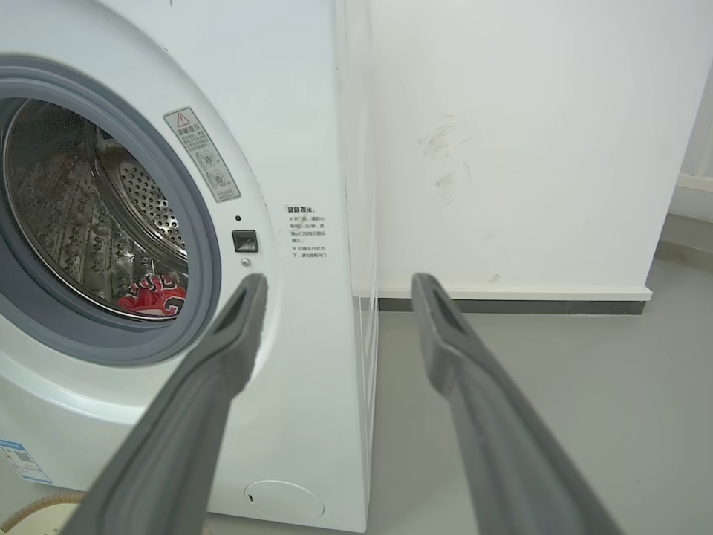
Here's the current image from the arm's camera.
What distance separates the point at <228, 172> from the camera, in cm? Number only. 31.6
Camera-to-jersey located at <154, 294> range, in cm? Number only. 60.2
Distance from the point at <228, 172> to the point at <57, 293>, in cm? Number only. 37.9
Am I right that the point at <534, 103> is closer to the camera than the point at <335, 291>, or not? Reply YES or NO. NO
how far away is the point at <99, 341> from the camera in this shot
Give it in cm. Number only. 45.2
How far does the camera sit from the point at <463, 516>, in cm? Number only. 56.8
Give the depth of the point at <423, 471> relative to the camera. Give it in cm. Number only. 64.9
